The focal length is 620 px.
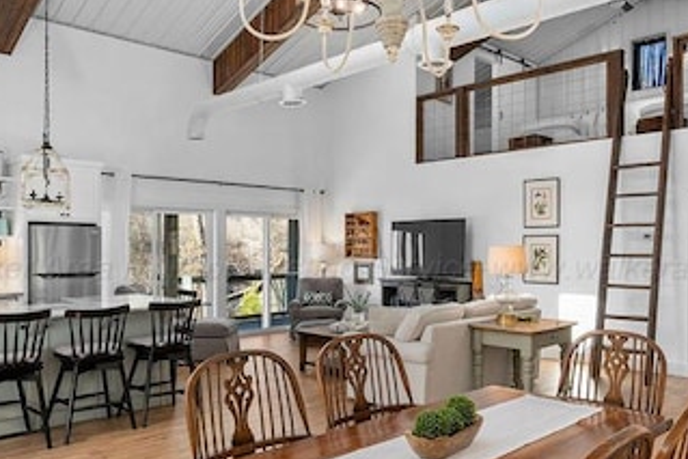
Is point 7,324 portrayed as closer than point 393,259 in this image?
Yes

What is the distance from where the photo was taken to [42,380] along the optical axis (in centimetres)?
439

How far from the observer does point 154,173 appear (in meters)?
8.44

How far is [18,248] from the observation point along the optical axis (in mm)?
6736

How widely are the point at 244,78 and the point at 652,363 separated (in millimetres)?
7248

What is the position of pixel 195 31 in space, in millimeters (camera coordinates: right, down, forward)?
(-1877, -2498, 8192)

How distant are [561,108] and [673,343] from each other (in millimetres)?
3667

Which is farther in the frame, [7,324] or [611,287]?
[611,287]

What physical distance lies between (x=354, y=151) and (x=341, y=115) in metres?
0.70

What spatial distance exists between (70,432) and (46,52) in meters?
4.85

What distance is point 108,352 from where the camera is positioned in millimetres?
4513

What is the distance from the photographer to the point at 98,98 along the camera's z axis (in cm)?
787

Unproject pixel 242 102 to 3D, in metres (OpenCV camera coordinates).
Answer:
(-1.27, -1.59, 8.06)

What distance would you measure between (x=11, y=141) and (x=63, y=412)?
147 inches

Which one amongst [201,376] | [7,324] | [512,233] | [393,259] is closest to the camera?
[201,376]

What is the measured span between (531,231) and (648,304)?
65.1 inches

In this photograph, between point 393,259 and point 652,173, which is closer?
point 652,173

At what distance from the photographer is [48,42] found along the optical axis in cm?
743

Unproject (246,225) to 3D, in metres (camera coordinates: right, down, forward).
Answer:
(-1.49, -0.04, 9.75)

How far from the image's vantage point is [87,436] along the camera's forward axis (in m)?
4.40

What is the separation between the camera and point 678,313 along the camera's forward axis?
639cm

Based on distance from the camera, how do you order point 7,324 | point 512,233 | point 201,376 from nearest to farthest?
point 201,376 → point 7,324 → point 512,233

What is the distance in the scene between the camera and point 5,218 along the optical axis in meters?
7.00
